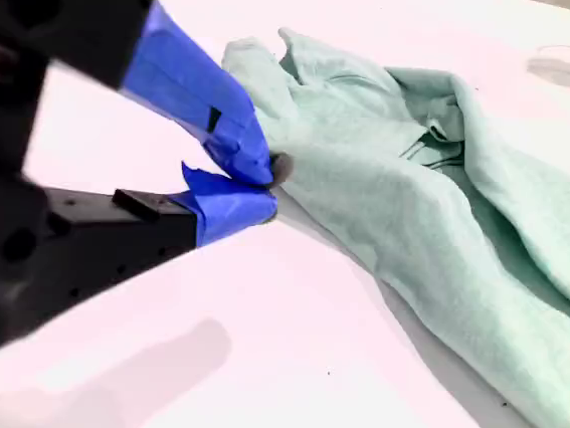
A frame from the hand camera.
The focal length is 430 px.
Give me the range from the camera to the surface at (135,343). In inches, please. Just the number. 5.5
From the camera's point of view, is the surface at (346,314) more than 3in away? yes
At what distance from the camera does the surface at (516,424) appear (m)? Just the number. 0.118
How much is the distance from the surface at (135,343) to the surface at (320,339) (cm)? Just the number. 5.7
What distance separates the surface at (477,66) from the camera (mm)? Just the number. 358
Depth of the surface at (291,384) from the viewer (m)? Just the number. 0.128
